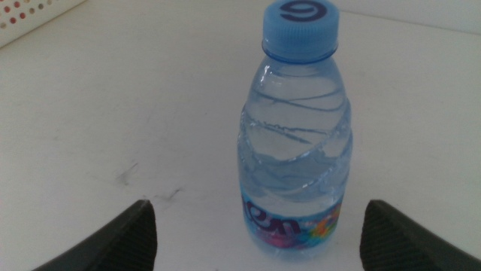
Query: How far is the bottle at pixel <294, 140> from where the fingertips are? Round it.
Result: Approx. 0.06 meters
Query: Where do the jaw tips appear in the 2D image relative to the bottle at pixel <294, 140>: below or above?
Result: Below
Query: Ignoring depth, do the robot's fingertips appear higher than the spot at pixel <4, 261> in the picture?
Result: Yes
